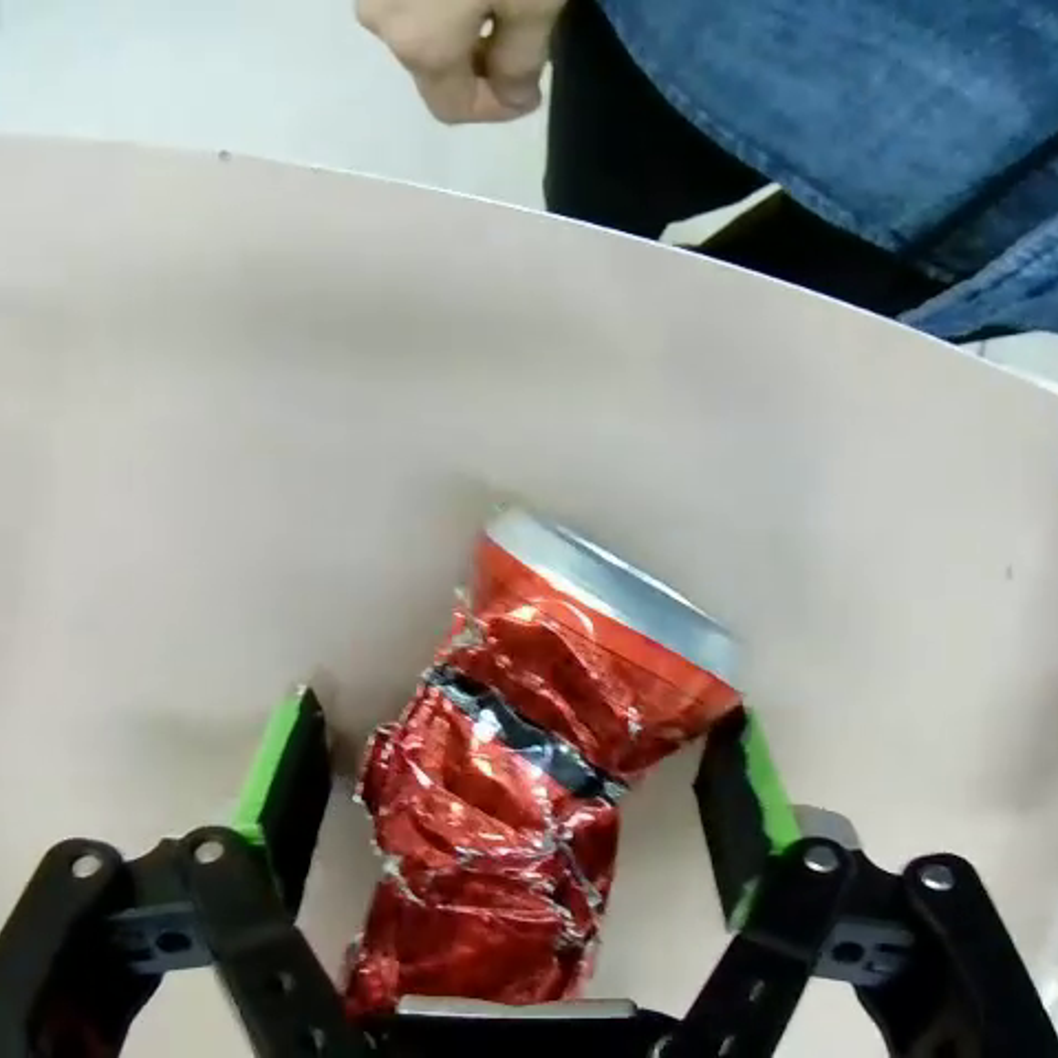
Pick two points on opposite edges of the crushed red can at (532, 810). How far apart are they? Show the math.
Actual size ≈ 4.6 cm
Opposite edges: (380, 727), (616, 856)
Apparent size = √((616 - 380)² + (856 - 727)²) = 269 px
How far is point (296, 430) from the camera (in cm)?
15.2
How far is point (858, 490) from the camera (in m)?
0.156
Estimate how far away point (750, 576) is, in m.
0.156
